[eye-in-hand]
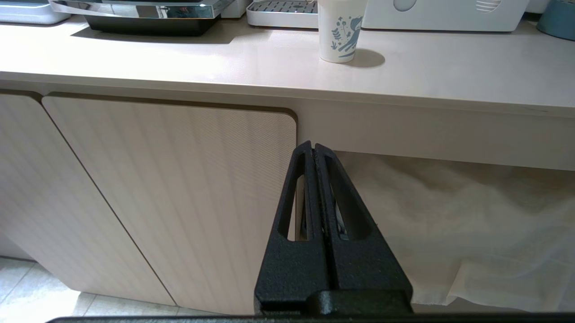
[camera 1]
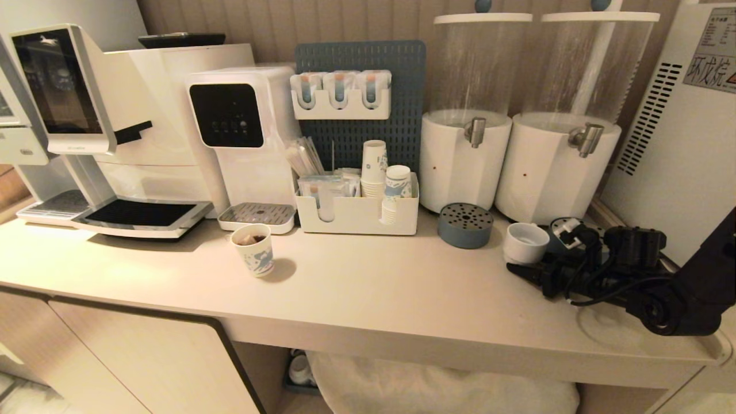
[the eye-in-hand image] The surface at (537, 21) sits 58.5cm from the camera.
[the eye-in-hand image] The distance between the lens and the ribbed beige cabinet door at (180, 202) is 58.5cm.
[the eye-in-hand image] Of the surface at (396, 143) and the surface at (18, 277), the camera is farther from the surface at (18, 277).
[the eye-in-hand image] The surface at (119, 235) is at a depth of 71.9cm.
